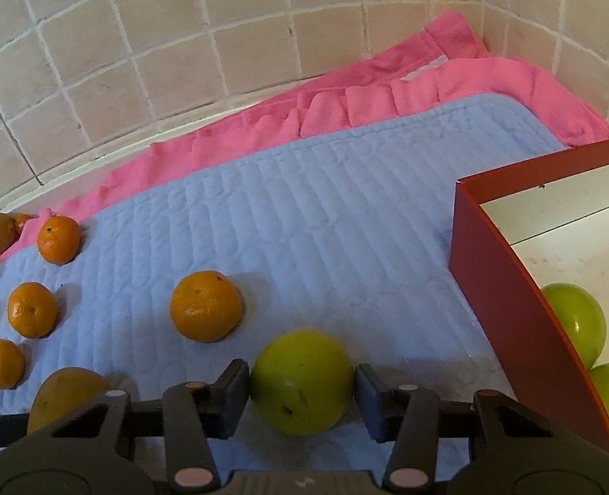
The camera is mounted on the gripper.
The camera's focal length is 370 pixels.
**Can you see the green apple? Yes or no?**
yes

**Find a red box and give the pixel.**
(499, 268)

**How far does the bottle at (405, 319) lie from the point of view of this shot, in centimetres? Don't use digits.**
not in view

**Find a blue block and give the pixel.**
not found

